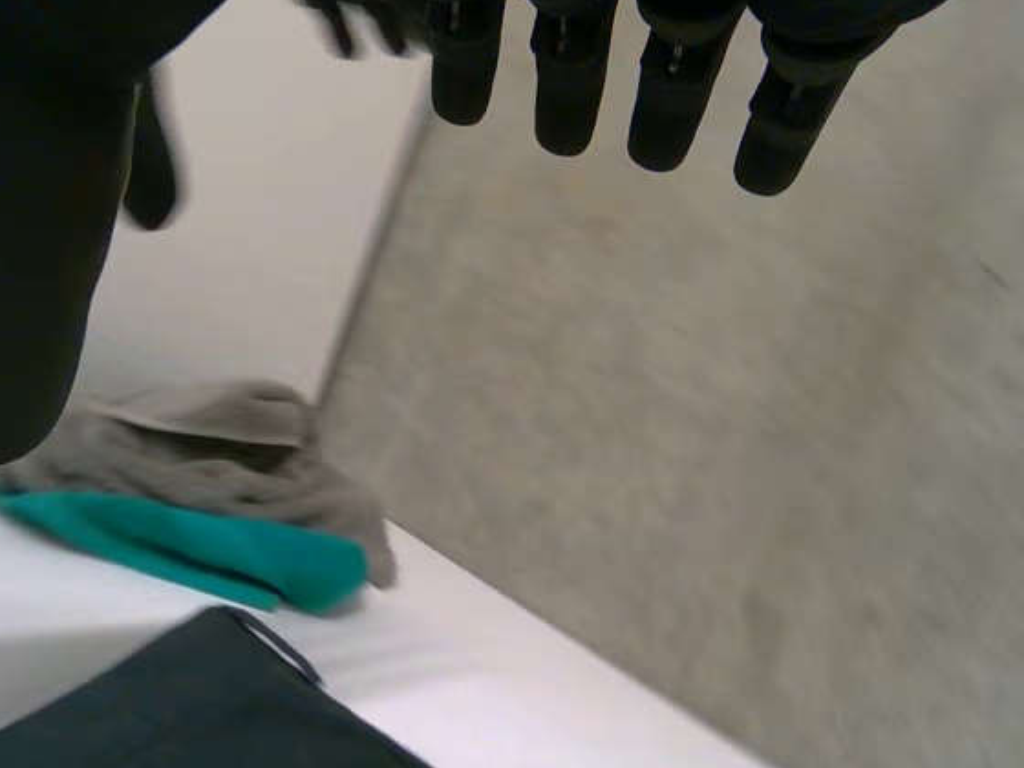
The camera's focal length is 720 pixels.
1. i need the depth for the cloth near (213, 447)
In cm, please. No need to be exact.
Close to 58 cm.
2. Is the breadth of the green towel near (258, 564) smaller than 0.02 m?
no
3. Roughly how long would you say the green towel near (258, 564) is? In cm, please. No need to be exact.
It measures roughly 26 cm.
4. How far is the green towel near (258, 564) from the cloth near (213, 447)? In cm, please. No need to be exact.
About 11 cm apart.
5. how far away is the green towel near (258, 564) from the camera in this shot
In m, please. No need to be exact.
Around 0.53 m.
